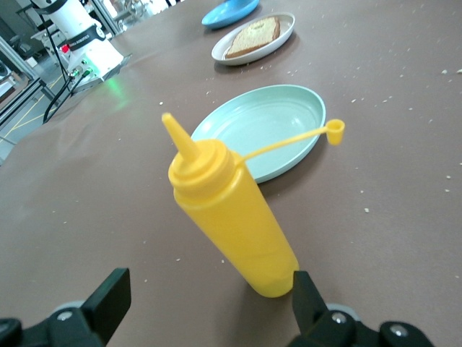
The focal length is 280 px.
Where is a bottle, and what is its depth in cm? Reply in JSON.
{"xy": [217, 191], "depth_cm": 15.2}
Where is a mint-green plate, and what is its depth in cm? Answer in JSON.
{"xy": [265, 116], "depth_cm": 42.5}
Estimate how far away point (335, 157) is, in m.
0.32
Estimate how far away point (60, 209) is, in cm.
49.3
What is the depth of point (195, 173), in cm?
14.9
